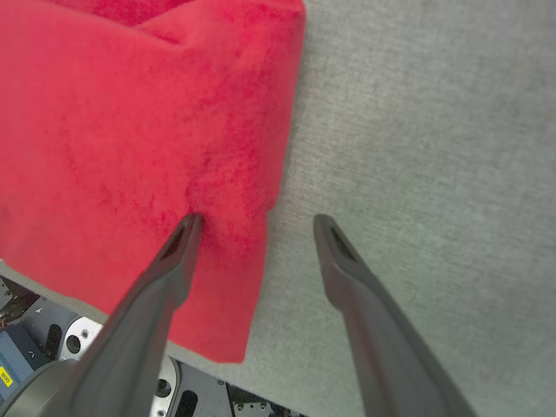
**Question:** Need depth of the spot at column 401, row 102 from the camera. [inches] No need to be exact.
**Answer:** Roughly 5 inches from the viewpoint.

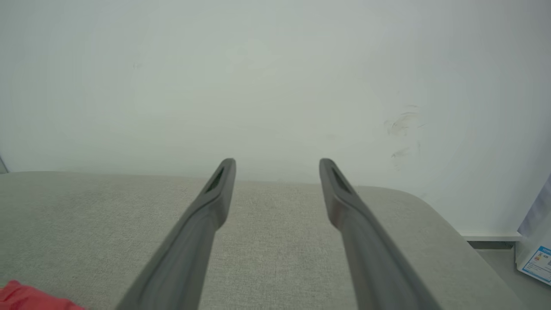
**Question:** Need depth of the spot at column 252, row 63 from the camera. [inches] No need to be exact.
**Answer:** Roughly 22 inches from the viewpoint.

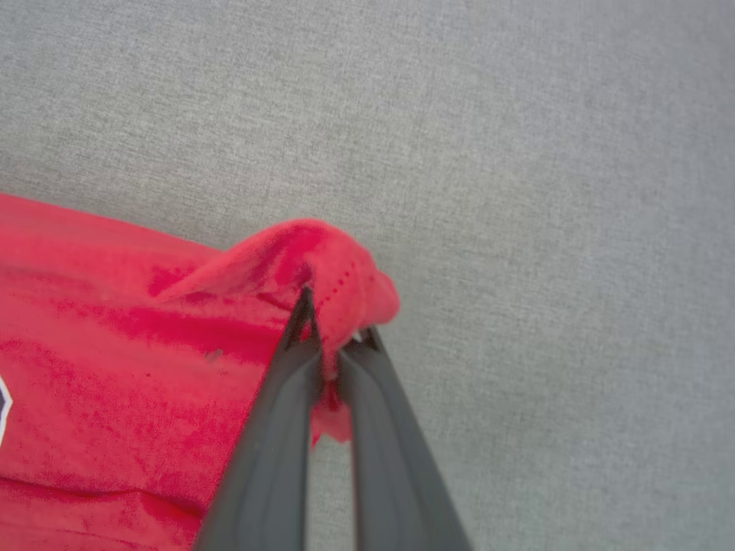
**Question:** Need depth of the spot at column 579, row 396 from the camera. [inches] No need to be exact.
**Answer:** Roughly 8 inches from the viewpoint.

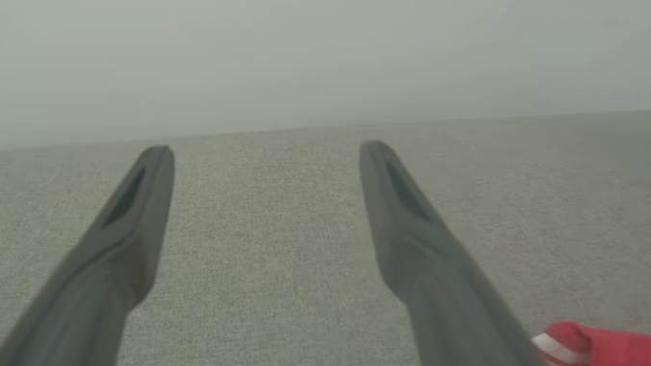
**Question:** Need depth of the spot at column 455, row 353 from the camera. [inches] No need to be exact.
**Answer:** Roughly 3 inches from the viewpoint.

